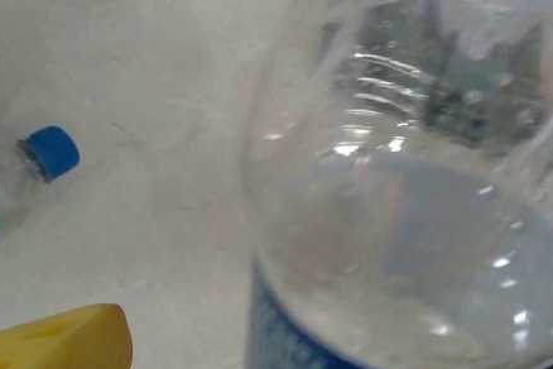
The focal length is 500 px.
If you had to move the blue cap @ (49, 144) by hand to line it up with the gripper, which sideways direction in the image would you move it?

right

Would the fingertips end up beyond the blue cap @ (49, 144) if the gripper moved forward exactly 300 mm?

yes

